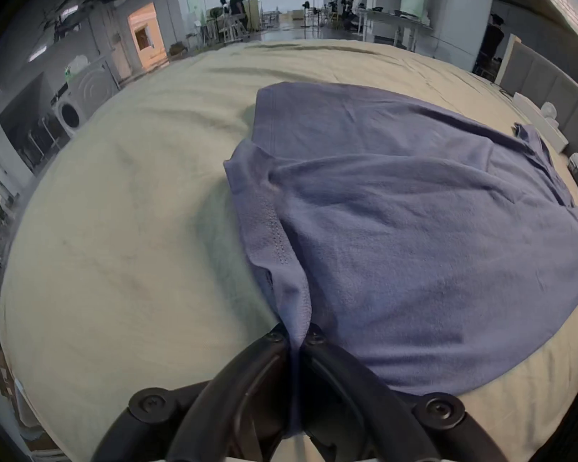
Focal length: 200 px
Depth estimate for the spot at pixel x=362, y=289, please. Roughly is fine. Say it as you would aloud. -> thirteen centimetres
The spot at pixel x=272, y=71 is further than the spot at pixel x=251, y=225 by how much? Roughly is fine. Say it as you would aloud. -> twelve centimetres
For the spot at pixel x=219, y=120 and the spot at pixel x=351, y=251, which is farther from the camera? -> the spot at pixel x=219, y=120
